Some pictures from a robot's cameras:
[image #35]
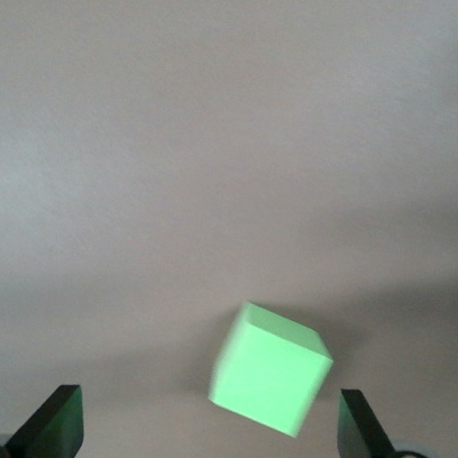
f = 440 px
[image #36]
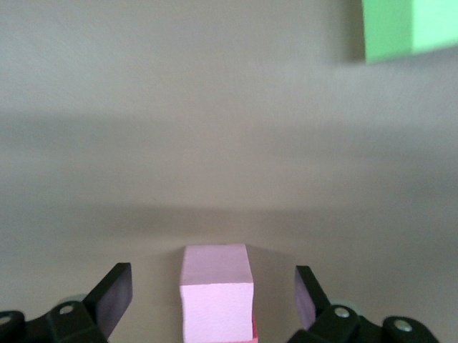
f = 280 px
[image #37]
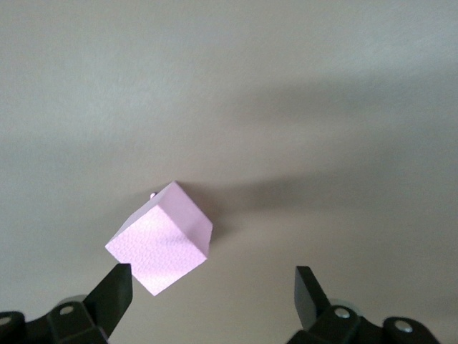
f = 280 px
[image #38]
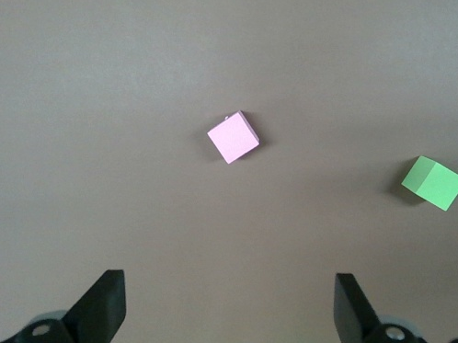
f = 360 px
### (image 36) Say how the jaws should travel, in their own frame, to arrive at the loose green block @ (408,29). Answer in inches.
right by 5.2 / up by 6.3 / forward by 1.6

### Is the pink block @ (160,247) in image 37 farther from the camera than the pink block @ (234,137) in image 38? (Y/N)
N

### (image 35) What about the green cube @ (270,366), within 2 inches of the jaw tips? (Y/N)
N

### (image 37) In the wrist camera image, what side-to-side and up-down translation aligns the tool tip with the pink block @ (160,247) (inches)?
left by 1.8 / up by 0.0

